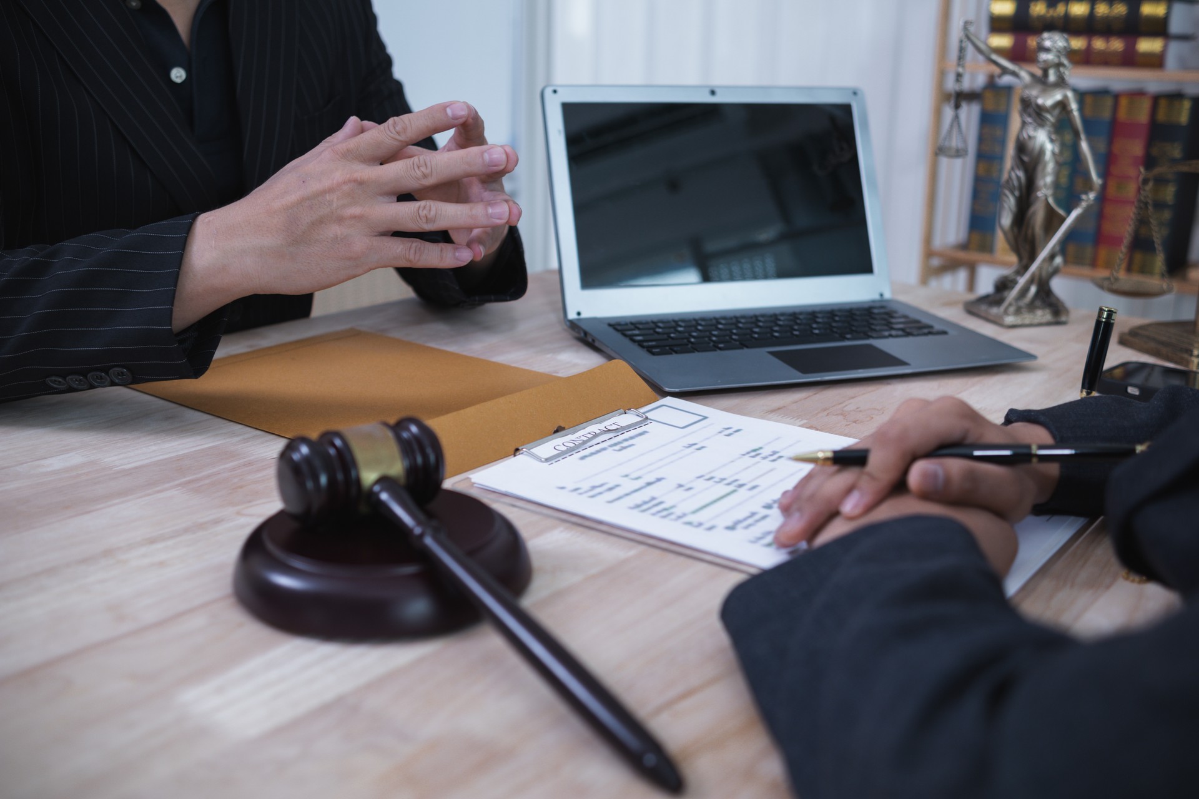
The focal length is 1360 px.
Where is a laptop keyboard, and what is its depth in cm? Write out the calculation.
Pixel: (772, 329)
Opposite edges: (614, 329), (947, 332)
Apparent span = √((947 − 614)² + (332 − 329)²) = 333 px
Physical span ≈ 21.7 cm
Distance = focal length × physical span / apparent span = 1360 × 21.7 / 333 = 88.6 cm
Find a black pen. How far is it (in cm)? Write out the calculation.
Pixel: (990, 454)
Opposite edges: (792, 457), (1144, 449)
Apparent span = √((1144 − 792)² + (457 − 449)²) = 352 px
Physical span ≈ 15.4 cm
Distance = focal length × physical span / apparent span = 1360 × 15.4 / 352 = 59.5 cm
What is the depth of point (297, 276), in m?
0.762
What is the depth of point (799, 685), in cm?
48.8
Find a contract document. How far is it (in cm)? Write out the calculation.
Pixel: (697, 479)
Opposite edges: (471, 474), (1071, 532)
Apparent span = √((1071 − 471)² + (532 − 474)²) = 603 px
Physical span ≈ 28.8 cm
Distance = focal length × physical span / apparent span = 1360 × 28.8 / 603 = 65.0 cm
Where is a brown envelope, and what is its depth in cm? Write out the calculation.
Pixel: (401, 391)
Opposite edges: (135, 387), (656, 398)
Apparent span = √((656 − 135)² + (398 − 387)²) = 521 px
Physical span ≈ 29.4 cm
Distance = focal length × physical span / apparent span = 1360 × 29.4 / 521 = 76.7 cm
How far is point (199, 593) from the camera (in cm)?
56.2
